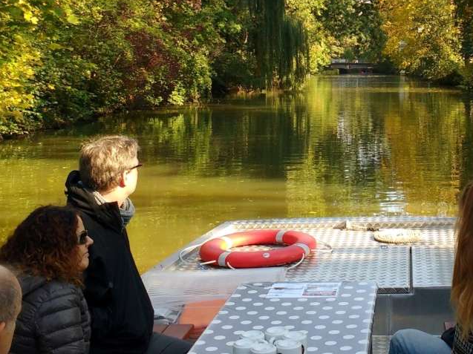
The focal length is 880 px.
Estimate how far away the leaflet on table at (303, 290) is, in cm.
368.6
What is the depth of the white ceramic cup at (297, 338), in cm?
295.5
